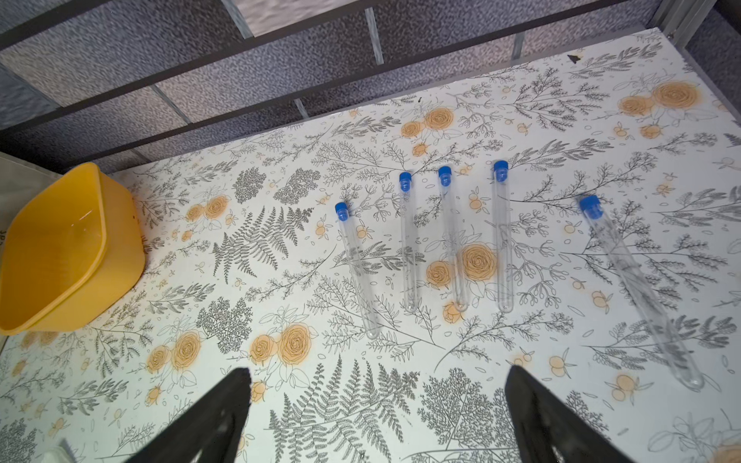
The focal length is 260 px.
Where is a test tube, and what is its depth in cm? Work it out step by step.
Position in the image: (369, 315)
Edge pixels: (340, 202), (374, 338)
Apparent span = √((374 - 340)² + (338 - 202)²) = 140 px
Real span ≈ 15.7 cm
Distance from the camera = focal length × real span / apparent span = 260 × 15.7 / 140 = 29.2 cm
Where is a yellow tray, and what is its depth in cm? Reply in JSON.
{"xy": [73, 256], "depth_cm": 44.1}
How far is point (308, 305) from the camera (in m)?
0.301
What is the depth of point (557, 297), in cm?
24.4
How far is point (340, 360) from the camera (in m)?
0.268
